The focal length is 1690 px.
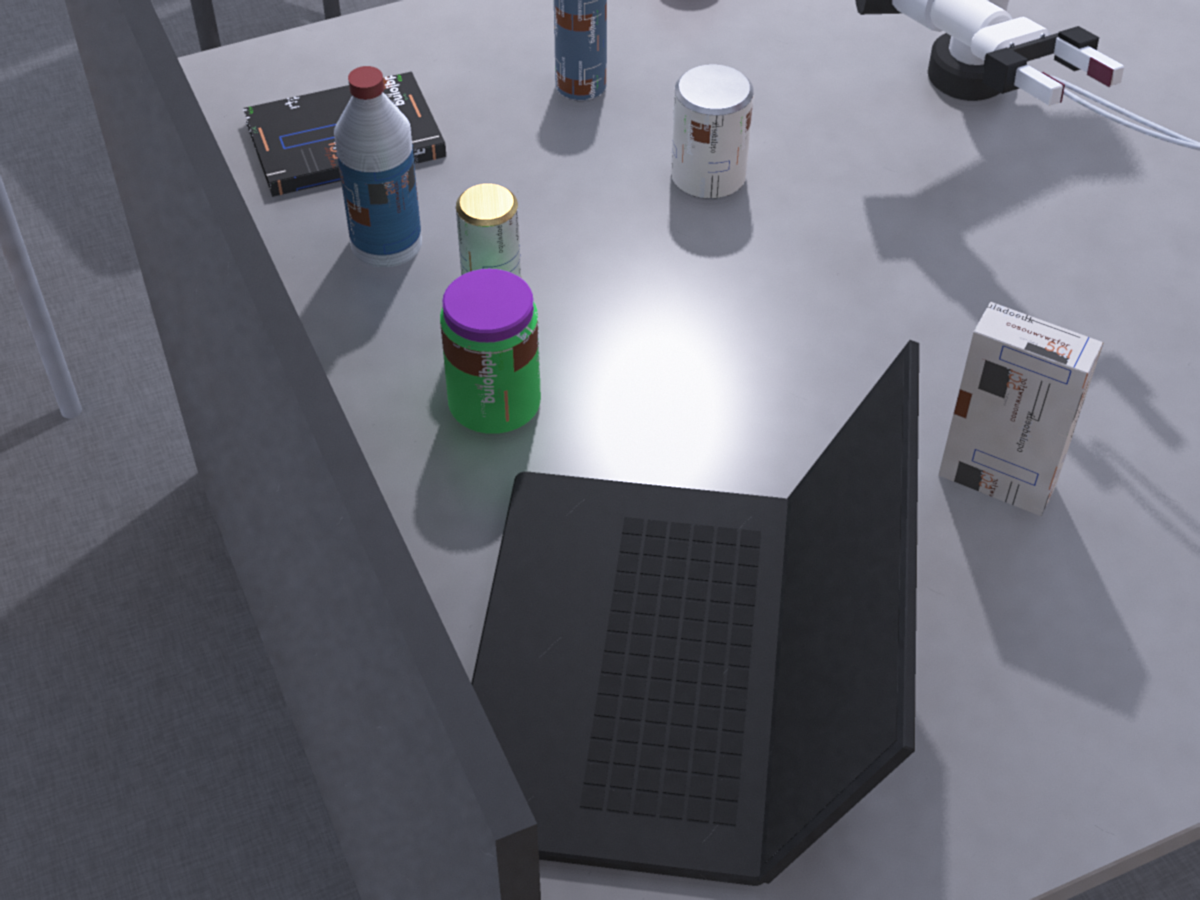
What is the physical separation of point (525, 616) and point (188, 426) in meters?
0.930

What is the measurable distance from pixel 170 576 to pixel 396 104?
76.1 centimetres

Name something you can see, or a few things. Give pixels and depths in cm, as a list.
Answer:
- can (711, 131): 156.8 cm

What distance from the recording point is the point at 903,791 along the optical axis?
1.222 metres

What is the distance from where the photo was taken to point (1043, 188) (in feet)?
5.409

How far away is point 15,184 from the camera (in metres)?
2.636

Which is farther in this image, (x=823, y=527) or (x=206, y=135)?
(x=823, y=527)

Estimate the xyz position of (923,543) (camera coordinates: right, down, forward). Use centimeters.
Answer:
(26.3, 7.6, 136.8)

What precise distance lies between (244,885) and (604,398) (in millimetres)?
780

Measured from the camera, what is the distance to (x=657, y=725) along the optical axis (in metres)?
1.242

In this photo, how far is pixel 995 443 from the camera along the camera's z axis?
135.3 centimetres

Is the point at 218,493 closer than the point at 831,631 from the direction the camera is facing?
No

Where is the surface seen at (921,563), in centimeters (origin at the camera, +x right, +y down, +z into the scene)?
(25.8, 9.1, 135.5)

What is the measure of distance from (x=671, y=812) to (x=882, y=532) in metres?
0.250

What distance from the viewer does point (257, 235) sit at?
0.993 m

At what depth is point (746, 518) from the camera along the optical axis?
136.9cm

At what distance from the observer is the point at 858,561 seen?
1.180m

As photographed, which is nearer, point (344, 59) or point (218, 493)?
point (344, 59)
